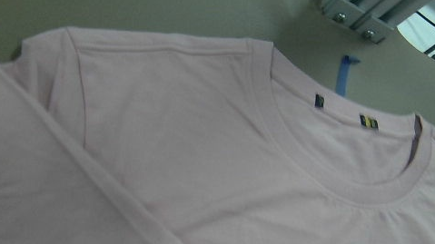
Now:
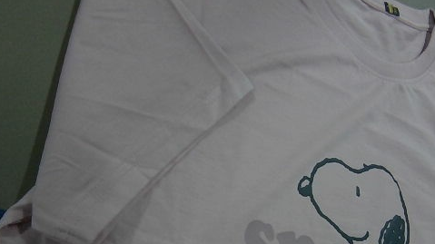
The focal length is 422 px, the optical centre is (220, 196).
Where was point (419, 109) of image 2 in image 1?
[404, 237]
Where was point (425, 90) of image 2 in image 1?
[412, 211]
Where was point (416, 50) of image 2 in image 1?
[400, 165]
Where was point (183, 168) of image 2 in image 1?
out of view
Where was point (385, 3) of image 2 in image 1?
[361, 116]
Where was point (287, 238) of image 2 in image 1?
out of view
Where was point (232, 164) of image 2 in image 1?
out of view
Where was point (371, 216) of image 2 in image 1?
out of view
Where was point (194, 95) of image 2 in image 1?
out of view
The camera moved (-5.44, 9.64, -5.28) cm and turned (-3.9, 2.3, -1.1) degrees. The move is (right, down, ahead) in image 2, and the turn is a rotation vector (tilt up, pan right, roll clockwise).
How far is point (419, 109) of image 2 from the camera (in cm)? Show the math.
In image 1: (404, 237)
Lens distortion: small
Corrected for the turn = (404, 237) rotated by (3.9, -2.3, 1.1) degrees = (383, 211)
Parallax in y = 211 − 109 = 102 px
Pixels from centre = 211 − 196 = 15 px
Depth = (focal length × move down − pixels from centre × move ahead) / parallax = (422 × 9.64 − 15 × (-5.28)) / 102 = (4068.08 − (-79.2)) / 102 = 4147.28 / 102 = 40.7 cm
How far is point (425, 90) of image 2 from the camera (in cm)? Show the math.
In image 1: (412, 211)
Lens distortion: small
Corrected for the turn = (412, 211) rotated by (3.9, -2.3, 1.1) degrees = (392, 186)
Parallax in y = 186 − 90 = 96 px
Pixels from centre = 186 − 196 = -10 px
Depth = (focal length × move down − pixels from centre × move ahead) / parallax = (422 × 9.64 − (-10) × (-5.28)) / 96 = (4068.08 − 52.8) / 96 = 4015.28 / 96 = 41.8 cm
